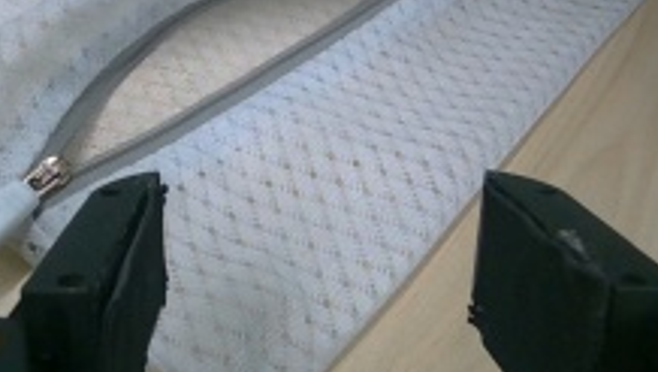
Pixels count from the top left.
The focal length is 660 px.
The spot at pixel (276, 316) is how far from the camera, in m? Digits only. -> 0.16
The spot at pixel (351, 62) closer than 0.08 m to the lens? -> nope
